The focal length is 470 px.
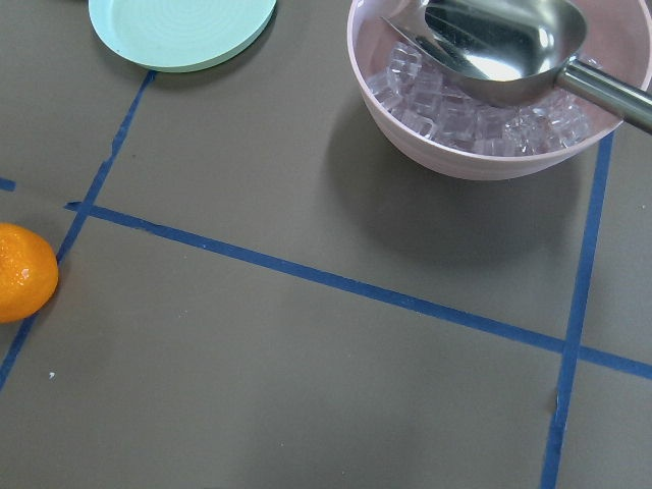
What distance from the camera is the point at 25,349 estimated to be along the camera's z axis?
36.8cm

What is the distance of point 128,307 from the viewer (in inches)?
14.65

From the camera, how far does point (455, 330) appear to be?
0.347 metres

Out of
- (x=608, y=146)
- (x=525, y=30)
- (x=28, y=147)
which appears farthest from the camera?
(x=28, y=147)

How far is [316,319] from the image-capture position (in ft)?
1.173

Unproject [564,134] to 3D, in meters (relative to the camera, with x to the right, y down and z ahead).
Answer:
(0.167, -0.076, 0.331)

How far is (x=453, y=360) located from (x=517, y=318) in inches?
2.22

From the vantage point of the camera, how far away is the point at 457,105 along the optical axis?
350mm

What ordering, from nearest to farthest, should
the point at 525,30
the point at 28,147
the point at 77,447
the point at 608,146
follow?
the point at 525,30 < the point at 77,447 < the point at 608,146 < the point at 28,147

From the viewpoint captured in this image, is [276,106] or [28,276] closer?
[28,276]

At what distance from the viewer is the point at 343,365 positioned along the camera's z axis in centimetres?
34.6

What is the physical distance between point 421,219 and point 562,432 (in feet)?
0.590

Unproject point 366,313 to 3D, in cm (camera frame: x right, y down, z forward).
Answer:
(2.9, 5.3, 35.6)

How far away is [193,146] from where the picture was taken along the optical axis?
41.1 centimetres

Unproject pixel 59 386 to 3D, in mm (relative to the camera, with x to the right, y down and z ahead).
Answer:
(-203, 109, 357)

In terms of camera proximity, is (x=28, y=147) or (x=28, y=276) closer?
(x=28, y=276)

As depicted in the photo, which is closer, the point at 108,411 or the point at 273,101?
the point at 108,411

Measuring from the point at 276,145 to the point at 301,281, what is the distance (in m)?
0.123

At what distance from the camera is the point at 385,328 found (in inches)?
13.84

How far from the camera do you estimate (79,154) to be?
16.45 inches

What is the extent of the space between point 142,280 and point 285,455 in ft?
0.574

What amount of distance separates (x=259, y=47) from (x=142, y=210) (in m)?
0.185

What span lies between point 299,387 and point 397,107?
0.219m
